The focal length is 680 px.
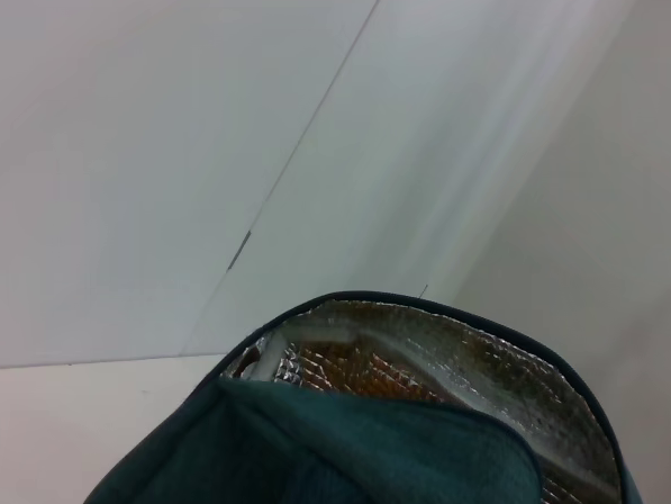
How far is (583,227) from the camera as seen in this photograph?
1721mm

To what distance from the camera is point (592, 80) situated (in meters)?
1.727

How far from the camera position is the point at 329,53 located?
616 mm

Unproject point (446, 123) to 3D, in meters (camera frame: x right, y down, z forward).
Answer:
(0.157, -0.183, 0.976)

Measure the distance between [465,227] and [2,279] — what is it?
1098 millimetres

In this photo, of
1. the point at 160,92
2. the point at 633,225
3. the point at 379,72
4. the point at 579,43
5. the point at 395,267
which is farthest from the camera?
the point at 633,225

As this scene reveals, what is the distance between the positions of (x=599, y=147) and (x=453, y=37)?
3.346ft

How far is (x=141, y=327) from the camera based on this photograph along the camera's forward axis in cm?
59.8

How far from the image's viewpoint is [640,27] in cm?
169.6

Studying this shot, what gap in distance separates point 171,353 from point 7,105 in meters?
0.348

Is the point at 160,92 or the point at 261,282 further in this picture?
the point at 261,282

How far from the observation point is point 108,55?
0.411 meters

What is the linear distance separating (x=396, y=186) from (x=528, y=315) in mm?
934

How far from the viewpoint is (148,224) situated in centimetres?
52.8

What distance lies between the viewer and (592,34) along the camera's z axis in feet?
4.771

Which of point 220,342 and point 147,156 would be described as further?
point 220,342

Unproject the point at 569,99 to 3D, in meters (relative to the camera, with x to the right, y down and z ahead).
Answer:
(0.544, -0.356, 1.620)

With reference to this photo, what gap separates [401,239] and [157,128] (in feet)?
2.145

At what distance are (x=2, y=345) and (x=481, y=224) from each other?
3.936 ft

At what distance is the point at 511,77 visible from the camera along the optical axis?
1.123 m

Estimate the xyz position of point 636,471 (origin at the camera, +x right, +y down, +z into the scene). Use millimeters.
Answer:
(721, 528, 1663)

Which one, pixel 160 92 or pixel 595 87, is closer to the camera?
pixel 160 92

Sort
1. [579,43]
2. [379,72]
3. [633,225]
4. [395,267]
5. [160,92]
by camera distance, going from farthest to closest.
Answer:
[633,225], [579,43], [395,267], [379,72], [160,92]
